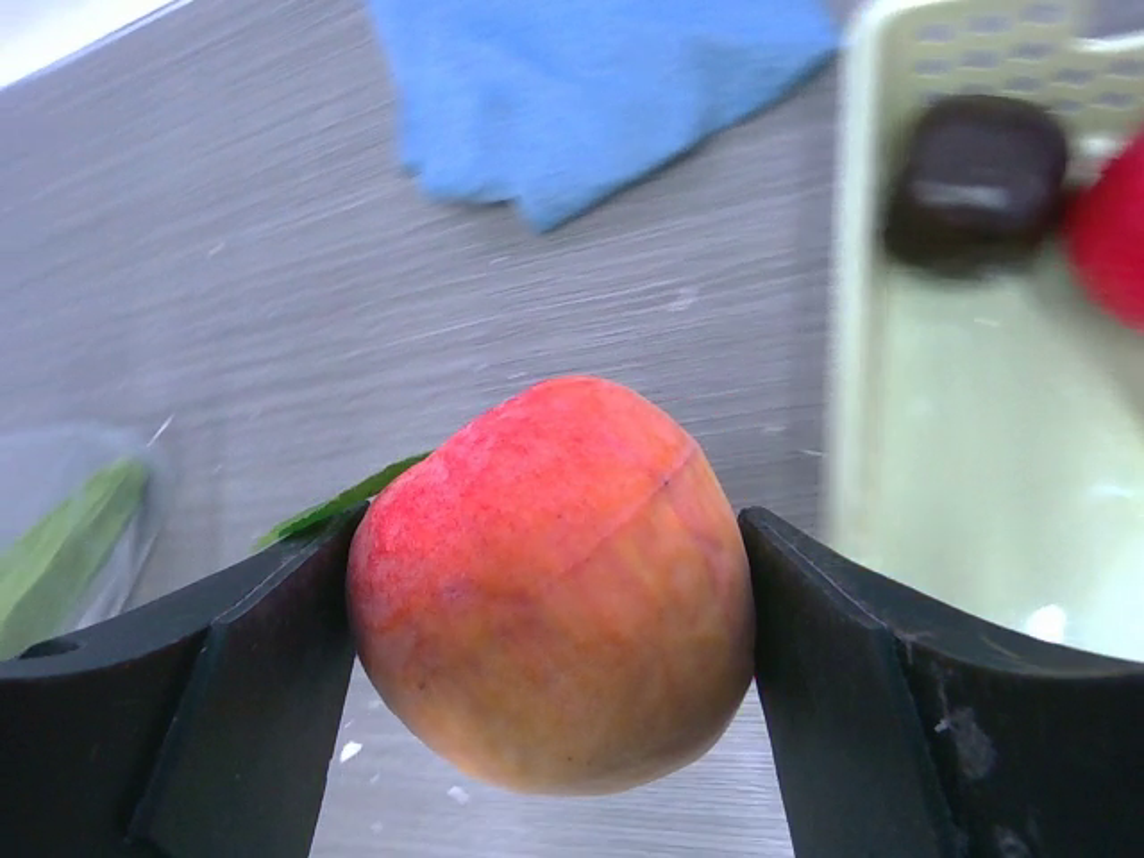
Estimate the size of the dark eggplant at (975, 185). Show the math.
Physical size ≈ 5.4 cm
Edges: (975, 95), (975, 263)
Size in pixels = 263 - 95 = 168 px
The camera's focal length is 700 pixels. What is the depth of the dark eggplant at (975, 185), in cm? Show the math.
Distance from the camera = focal length · physical size / size in pixels = 700 · 5.4 / 168 = 22.5 cm
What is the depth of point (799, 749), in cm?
11.0
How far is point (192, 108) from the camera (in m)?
0.49
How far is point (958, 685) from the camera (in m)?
0.07
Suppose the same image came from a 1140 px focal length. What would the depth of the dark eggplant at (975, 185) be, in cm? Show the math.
Distance from the camera = focal length · physical size / size in pixels = 1140 · 5.4 / 168 = 36.6 cm
